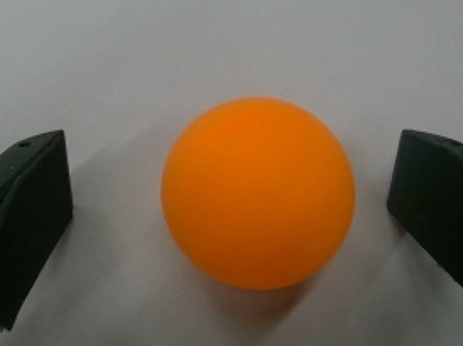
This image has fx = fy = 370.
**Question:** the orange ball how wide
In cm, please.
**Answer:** I'd put it at 3.8 centimeters.

